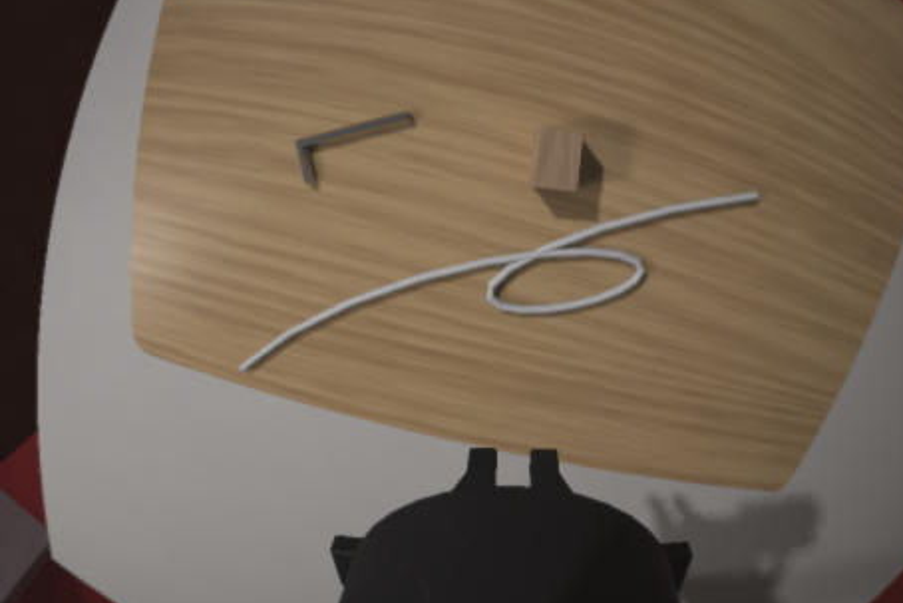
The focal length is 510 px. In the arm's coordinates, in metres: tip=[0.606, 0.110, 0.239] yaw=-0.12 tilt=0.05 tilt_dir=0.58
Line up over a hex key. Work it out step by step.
Hex key: pixel (343, 134)
Spot straight below the gripper: (505, 288)
Offset right in the picture: about -0.096 m
Offset up in the picture: about 0.096 m
Picture right, in the arm's axes = (cos(yaw), sin(yaw)) = (cos(-0.12), sin(-0.12)) = (0.993, -0.120)
Picture up, in the arm's axes = (-sin(yaw), cos(yaw)) = (0.120, 0.993)
Move = offset right * picture right + offset up * picture up = -0.096 * (0.993, -0.120) + 0.096 * (0.120, 0.993) = (-0.084, 0.107) m
Target = tip + move = (0.606, 0.110) + (-0.084, 0.107) = (0.522, 0.217) m
Distance to move = sqrt((-0.084)^2 + 0.107^2) = 0.136 m
Lined up to begin with (within 0.02 m)? 0.136 >= 0.02, so no
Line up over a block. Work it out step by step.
Block: pixel (555, 160)
Spot straight below the gripper: (505, 288)
Offset right in the picture: about 0.026 m
Offset up in the picture: about 0.081 m
Picture right, in the arm's axes = (cos(yaw), sin(yaw)) = (cos(-0.12), sin(-0.12)) = (0.993, -0.120)
Picture up, in the arm's axes = (-sin(yaw), cos(yaw)) = (0.120, 0.993)
Move = offset right * picture right + offset up * picture up = 0.026 * (0.993, -0.120) + 0.081 * (0.120, 0.993) = (0.036, 0.077) m
Target = tip + move = (0.606, 0.110) + (0.036, 0.077) = (0.642, 0.187) m
Distance to move = sqrt(0.036^2 + 0.077^2) = 0.085 m
Lined up to begin with (within 0.02 m)? 0.085 >= 0.02, so no
